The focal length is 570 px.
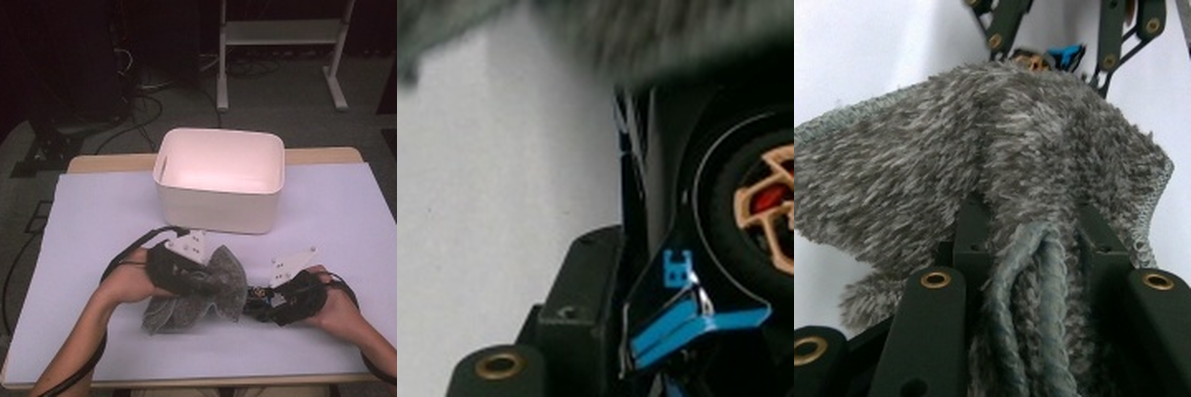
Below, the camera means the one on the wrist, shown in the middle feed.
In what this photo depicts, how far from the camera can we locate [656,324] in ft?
0.225

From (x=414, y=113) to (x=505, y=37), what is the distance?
0.117ft

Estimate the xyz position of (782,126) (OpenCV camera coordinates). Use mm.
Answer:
(25, -9, 73)

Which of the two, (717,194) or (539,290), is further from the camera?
(539,290)

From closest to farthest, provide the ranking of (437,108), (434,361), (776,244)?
(776,244)
(434,361)
(437,108)

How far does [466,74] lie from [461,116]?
1.5 cm

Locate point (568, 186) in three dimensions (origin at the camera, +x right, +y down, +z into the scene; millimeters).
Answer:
(-6, -3, 147)

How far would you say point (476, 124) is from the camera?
0.162m

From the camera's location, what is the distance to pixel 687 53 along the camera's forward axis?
0.081m

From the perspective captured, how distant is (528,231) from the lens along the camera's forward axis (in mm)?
142

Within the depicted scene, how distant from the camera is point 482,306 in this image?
0.439 feet

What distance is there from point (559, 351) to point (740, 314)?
22mm

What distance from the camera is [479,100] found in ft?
0.546

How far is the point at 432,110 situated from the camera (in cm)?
16.7

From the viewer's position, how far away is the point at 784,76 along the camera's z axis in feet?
0.253

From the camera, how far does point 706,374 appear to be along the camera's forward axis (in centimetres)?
6.9

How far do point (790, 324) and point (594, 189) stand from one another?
0.086 meters

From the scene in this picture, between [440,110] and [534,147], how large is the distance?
31 millimetres

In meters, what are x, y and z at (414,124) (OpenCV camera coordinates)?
(-0.050, -0.020, 0.166)

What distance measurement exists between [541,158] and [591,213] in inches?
0.87

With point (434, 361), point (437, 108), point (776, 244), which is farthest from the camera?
point (437, 108)

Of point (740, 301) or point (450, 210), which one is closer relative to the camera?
point (740, 301)
